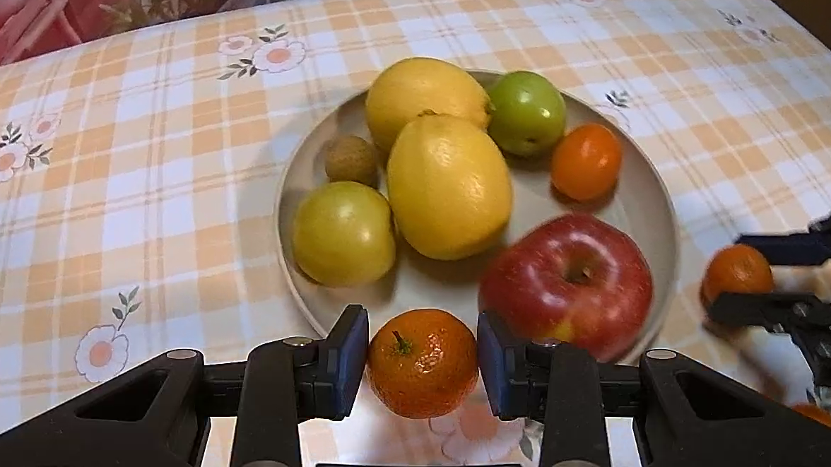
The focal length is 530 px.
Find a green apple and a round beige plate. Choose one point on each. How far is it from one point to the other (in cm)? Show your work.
Green apple: pixel (526, 111), depth ≈ 26.8 cm
Round beige plate: pixel (659, 202), depth ≈ 25.4 cm
Gap across the image ≈ 8.4 cm
Depth gap = 26.8 - 25.4 = 1.4 cm
Distance = √(gap across the image² + depth gap²) = √(8.4² + 1.4²) = 8.5 cm
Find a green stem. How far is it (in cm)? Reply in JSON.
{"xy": [402, 345], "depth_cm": 14.7}
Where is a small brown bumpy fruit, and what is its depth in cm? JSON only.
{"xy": [352, 160], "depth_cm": 25.9}
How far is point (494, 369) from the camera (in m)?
0.12
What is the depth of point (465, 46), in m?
0.37
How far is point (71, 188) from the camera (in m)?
0.27
